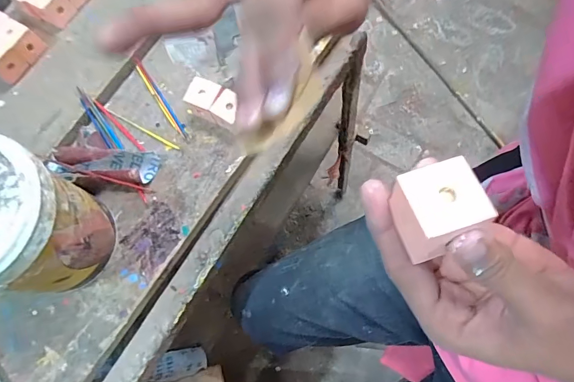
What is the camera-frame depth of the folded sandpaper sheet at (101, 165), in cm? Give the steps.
Edge pixels: (47, 162), (158, 170)
Actual size across the view ≈ 11.6 cm
Size in the image = √((158 − 47)² + (170 − 162)²) = 111 px
Focal length ≈ 390 px
Depth = focal length × actual size / size in the image = 390 × 11.6 / 111 = 40.8 cm
